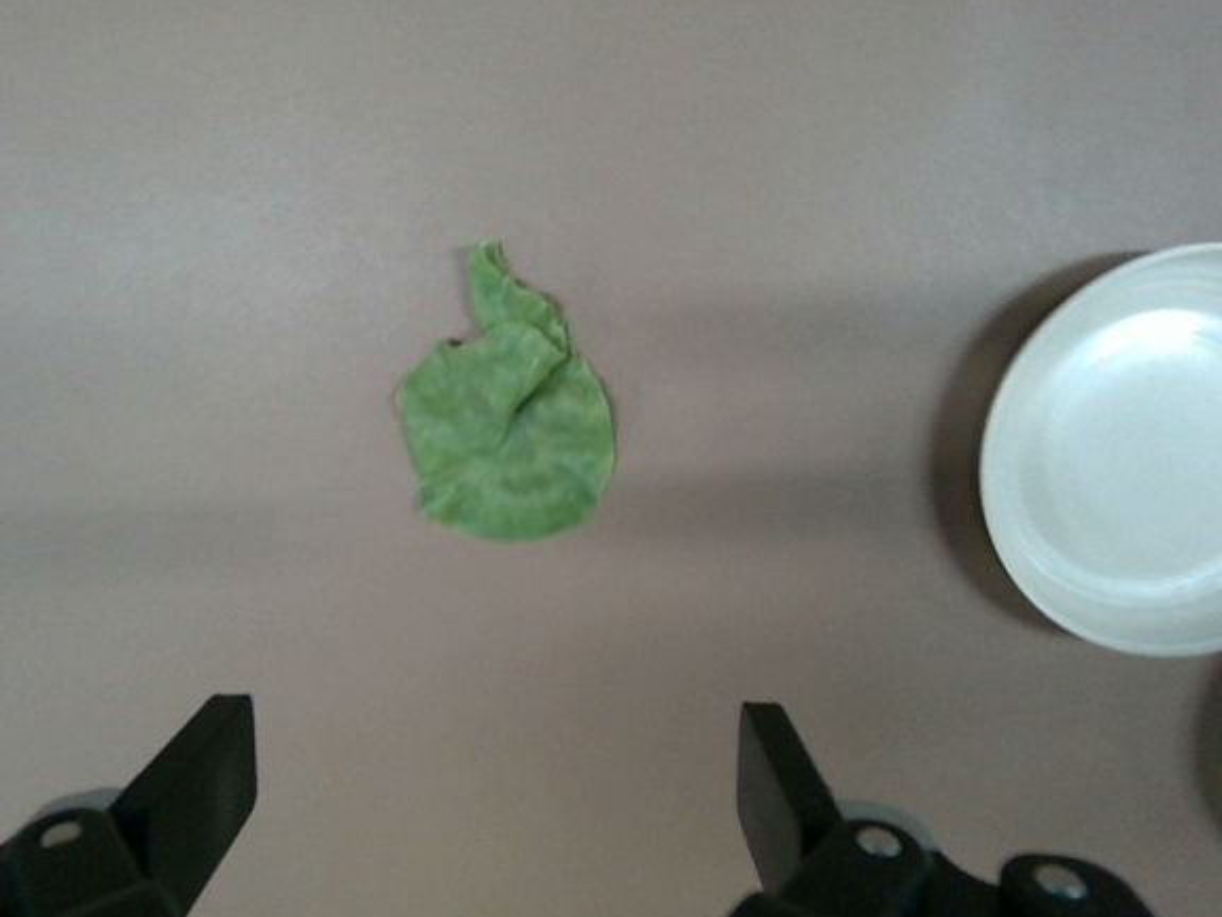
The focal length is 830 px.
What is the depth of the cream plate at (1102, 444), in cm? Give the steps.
Actual span ≈ 17.9 cm
Opposite edges: (1101, 279), (1101, 642)
Apparent span = 642 - 279 = 363 px
Depth = focal length × actual span / apparent span = 830 × 17.9 / 363 = 40.9 cm
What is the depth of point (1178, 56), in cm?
37.6
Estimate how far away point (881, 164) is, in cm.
38.5
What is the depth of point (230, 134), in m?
0.383
